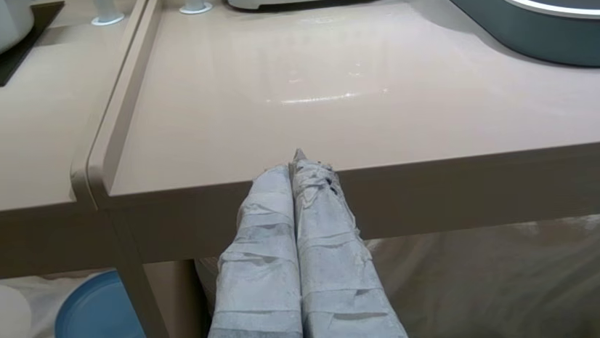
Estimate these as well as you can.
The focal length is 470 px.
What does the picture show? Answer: A gripper with two fingers wrapped in pale, worn tape reaches toward a glossy beige surface, with parts of a few objects along the top edge and a blue round item at the lower left.
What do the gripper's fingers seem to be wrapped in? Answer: They seem to be wrapped in strips of whitish tape or cloth.
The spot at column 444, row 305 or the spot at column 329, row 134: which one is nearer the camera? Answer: the spot at column 329, row 134
